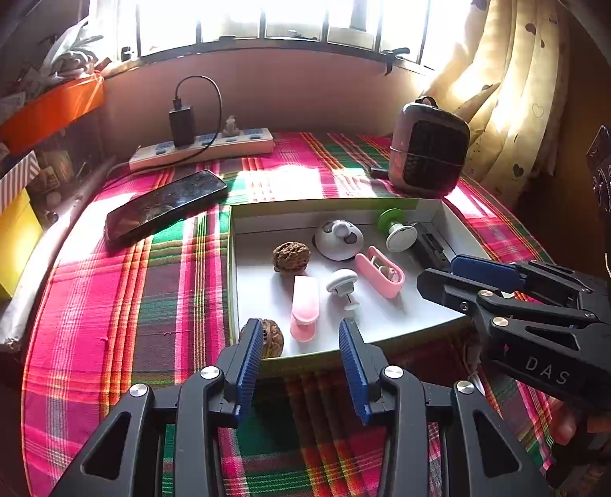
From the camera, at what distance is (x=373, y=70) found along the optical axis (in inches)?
18.40

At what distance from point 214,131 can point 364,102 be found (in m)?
0.362

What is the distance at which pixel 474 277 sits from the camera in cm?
14.3

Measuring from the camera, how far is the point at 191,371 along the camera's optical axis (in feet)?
0.455

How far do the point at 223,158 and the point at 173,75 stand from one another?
268 millimetres

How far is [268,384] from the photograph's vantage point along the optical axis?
0.458 feet

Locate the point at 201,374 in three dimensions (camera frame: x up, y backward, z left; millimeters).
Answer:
(-43, -72, 36)

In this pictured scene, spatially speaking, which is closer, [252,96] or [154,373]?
[154,373]

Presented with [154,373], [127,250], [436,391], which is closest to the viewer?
[436,391]

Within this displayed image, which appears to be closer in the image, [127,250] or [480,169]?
[127,250]

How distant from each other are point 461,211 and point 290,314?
0.313 m

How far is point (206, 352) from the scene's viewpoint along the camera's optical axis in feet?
0.495

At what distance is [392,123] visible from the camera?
1.849 ft

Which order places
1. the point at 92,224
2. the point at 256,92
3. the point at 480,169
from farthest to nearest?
the point at 480,169, the point at 256,92, the point at 92,224

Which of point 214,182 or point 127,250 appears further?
point 214,182

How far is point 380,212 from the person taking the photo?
0.841 ft

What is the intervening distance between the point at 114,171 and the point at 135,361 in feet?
1.300

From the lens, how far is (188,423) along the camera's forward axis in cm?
4.9

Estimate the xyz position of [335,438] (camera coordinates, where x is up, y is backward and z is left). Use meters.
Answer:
(-0.115, -0.117, -0.019)

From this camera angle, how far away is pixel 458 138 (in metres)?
0.268

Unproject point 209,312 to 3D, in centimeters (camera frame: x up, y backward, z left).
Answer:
(-4.9, -17.4, 7.3)

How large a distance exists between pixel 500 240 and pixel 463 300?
0.285 meters

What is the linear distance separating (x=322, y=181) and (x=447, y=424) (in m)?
0.314
